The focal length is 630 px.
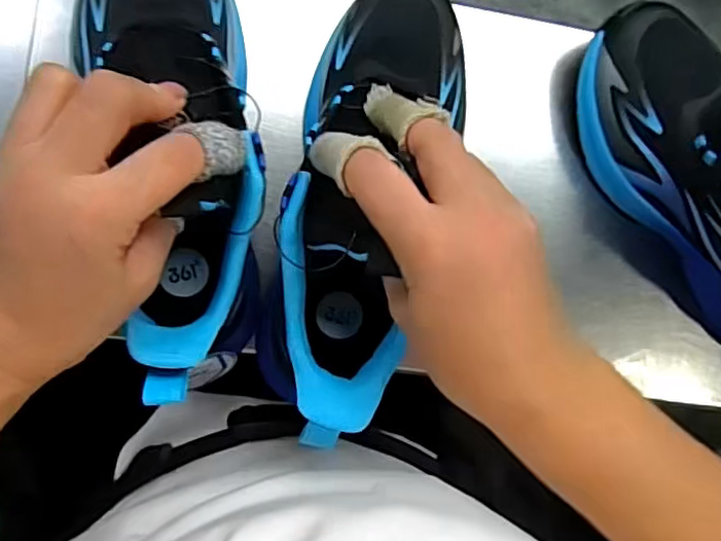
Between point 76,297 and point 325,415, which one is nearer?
point 76,297

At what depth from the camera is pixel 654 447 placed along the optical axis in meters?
0.234

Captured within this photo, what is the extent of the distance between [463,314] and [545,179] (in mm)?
207

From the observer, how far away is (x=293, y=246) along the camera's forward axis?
27.9cm

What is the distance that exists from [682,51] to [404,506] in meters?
0.297

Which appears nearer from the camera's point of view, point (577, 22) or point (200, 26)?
point (200, 26)

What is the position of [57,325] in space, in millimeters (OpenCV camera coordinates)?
(-112, 20, 230)

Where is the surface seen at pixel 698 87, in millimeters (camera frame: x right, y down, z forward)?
(193, -105, 361)

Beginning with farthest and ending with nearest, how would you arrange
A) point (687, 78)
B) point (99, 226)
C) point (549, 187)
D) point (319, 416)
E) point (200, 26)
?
point (549, 187) → point (687, 78) → point (200, 26) → point (319, 416) → point (99, 226)

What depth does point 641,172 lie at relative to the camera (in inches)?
15.12

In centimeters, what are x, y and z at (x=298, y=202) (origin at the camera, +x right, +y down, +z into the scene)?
(-2.8, -3.1, 27.8)

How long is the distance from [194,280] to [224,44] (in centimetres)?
12.6

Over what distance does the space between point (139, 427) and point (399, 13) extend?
283mm

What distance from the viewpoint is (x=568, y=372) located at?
0.784 ft

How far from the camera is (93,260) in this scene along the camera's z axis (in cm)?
22.0

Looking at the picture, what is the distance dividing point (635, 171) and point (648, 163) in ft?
0.036

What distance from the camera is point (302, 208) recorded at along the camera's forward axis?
0.916 feet

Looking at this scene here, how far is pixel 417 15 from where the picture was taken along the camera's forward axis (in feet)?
1.118

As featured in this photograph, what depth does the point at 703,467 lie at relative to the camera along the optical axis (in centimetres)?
23.9

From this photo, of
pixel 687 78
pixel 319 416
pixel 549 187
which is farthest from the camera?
pixel 549 187

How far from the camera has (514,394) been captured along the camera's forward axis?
0.237 m

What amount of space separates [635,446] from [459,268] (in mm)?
92

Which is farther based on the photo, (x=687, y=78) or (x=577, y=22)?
(x=577, y=22)
